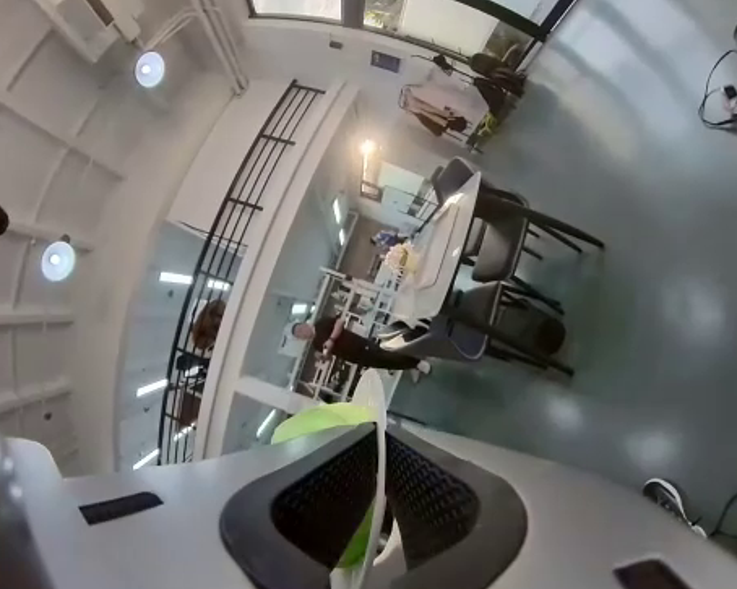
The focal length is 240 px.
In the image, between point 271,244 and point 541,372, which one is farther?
point 271,244

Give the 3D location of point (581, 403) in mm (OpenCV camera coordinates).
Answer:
(896, 450, 767)

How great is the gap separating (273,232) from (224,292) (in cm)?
140.0

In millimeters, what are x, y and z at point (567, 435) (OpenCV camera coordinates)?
(846, 596, 766)

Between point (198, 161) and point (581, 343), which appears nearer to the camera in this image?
point (581, 343)

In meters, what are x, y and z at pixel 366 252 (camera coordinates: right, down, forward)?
(-0.085, -1.403, 8.106)

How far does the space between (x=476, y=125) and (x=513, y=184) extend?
201.6cm

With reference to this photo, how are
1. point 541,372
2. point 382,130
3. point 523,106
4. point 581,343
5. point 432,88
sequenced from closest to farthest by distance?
point 581,343, point 541,372, point 523,106, point 432,88, point 382,130

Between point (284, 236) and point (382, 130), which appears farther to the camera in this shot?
point (382, 130)

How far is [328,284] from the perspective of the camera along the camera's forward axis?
3.83 meters

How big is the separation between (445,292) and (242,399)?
4.50 metres

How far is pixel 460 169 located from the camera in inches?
41.68

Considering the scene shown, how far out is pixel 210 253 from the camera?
376.6 cm

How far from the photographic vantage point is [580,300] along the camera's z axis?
0.98 metres

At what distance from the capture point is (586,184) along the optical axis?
1.12 meters

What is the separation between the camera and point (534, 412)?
1.01 metres

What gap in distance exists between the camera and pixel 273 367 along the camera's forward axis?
4903 millimetres

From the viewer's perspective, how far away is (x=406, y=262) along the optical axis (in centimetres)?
149.8

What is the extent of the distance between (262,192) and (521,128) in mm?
3857

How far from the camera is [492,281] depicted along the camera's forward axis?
113.3 cm

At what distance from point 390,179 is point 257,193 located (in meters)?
3.65

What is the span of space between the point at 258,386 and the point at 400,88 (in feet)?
17.64

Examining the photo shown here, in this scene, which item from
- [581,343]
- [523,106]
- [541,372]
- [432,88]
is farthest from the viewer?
[432,88]
